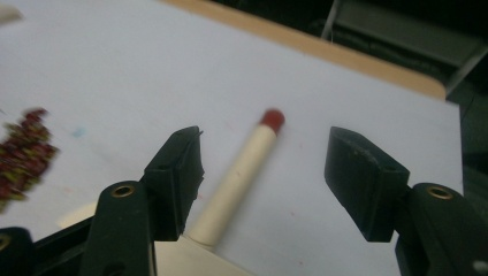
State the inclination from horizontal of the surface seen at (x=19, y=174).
5°.

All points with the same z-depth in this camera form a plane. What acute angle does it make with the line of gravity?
49°.

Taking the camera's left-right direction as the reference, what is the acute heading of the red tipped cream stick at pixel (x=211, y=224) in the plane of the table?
64°.

